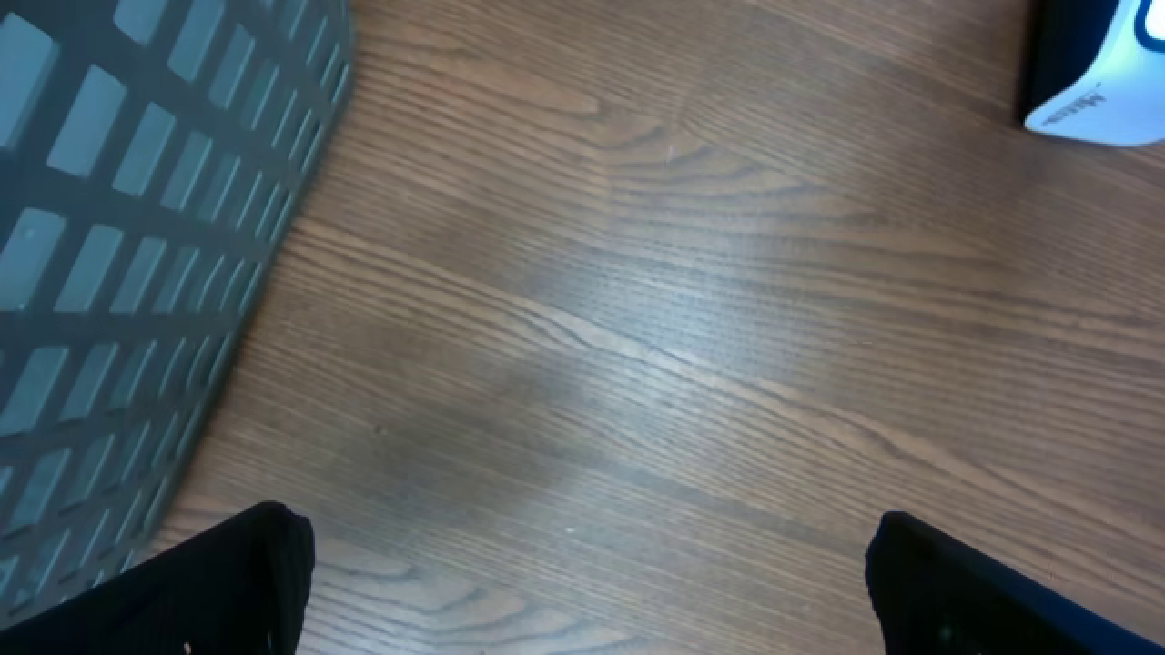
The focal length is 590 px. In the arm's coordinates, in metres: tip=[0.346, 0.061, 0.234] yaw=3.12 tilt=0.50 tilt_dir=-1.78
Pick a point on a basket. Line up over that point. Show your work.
Basket: pixel (126, 255)
Spot straight below the gripper: (539, 402)
Offset right in the image ≈ -0.128 m
Offset up in the image ≈ 0.057 m
Image right, in the arm's axes = (cos(yaw), sin(yaw)) = (cos(3.12), sin(3.12)) = (-1.000, 0.022)
Image up, in the arm's axes = (-sin(yaw), cos(yaw)) = (-0.022, -1.000)
Move = offset right · image right + offset up · image up = -0.128 · (-1.000, 0.022) + 0.057 · (-0.022, -1.000) = (0.127, -0.060) m
Target = tip + move = (0.346, 0.061) + (0.127, -0.060) = (0.473, 0.001) m
Length of the move = √(0.127² + (-0.060)²) = 0.140 m
Lined up to begin with (within 0.02 m)? 0.140 ≥ 0.02, so no
